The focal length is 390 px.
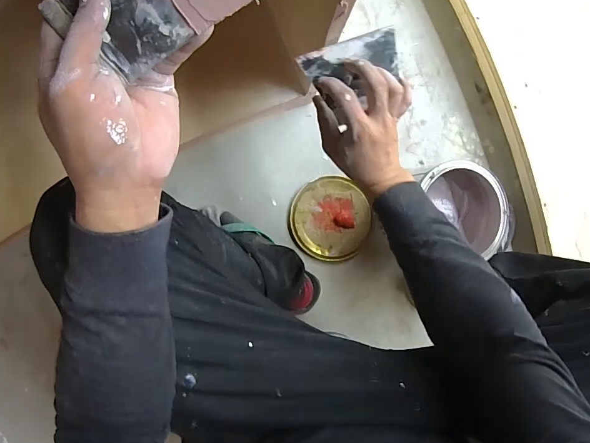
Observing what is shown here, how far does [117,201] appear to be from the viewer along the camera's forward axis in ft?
0.647

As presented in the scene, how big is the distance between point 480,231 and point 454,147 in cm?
20.4

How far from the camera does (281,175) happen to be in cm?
70.5

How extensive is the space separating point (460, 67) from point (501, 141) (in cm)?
17.9

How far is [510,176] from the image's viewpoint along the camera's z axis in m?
0.710

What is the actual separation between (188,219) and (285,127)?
372mm

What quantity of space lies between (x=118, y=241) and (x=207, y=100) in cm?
48.7

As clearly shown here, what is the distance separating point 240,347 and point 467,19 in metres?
0.711

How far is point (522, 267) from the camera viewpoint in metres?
0.517

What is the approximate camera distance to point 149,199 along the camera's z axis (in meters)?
0.220

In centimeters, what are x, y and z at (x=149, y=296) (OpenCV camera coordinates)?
(-9.8, 4.9, 24.4)

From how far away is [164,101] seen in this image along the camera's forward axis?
0.214 meters

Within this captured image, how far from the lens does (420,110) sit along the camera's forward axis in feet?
2.331

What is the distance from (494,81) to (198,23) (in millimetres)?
665

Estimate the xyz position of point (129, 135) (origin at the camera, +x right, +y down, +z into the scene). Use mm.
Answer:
(-84, -44, 180)

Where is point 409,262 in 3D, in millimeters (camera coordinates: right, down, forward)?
(127, 45, 414)

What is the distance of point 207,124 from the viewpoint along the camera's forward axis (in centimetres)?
66.4

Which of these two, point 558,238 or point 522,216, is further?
point 522,216

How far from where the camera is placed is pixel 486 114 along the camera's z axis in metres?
0.701
